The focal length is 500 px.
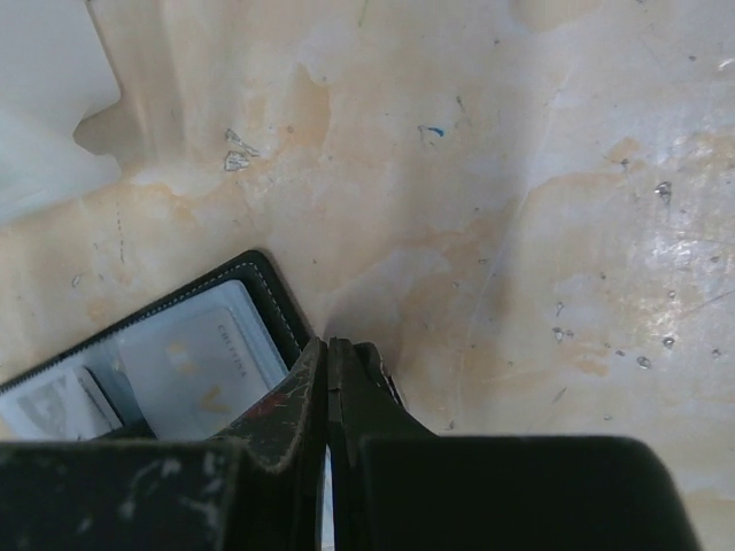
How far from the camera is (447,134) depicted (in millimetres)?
124

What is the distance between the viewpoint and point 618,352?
0.420 feet

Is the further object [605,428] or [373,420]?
[605,428]

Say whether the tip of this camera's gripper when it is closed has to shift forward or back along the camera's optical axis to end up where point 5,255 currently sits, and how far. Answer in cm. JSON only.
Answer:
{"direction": "forward", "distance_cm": 4.0}

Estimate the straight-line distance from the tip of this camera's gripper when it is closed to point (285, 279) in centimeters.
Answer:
2.5

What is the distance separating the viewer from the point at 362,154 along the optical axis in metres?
0.132

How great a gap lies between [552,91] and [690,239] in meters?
0.046

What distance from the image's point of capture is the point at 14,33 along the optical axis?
0.114m

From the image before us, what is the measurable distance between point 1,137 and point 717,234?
0.162 metres

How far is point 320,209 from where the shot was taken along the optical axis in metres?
0.141

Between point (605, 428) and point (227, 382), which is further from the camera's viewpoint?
point (227, 382)

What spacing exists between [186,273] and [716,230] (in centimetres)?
14.7

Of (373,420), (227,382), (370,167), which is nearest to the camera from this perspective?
(373,420)

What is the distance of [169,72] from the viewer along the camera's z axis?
14.2cm

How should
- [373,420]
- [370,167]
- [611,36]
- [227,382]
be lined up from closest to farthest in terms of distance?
1. [373,420]
2. [611,36]
3. [370,167]
4. [227,382]

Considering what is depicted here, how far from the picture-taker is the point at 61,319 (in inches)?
7.44

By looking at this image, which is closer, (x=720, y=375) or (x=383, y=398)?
(x=383, y=398)

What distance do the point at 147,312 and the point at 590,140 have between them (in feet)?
0.476

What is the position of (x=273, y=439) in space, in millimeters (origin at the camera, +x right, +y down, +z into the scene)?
(-14, 25, 75)

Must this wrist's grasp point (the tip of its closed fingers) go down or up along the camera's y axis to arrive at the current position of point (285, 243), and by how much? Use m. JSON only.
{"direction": "up", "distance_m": 0.031}

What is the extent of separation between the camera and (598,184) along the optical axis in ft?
0.385

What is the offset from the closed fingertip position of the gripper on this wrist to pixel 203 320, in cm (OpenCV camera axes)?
(-4.2, -0.7, 0.9)

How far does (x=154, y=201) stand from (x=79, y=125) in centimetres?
3.6

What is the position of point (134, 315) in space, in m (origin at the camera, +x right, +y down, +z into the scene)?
(-0.084, 0.014, 0.174)

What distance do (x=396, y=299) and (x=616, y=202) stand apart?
60 mm

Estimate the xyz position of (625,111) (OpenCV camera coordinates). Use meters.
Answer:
(0.057, -0.036, 0.112)

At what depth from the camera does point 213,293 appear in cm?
15.5
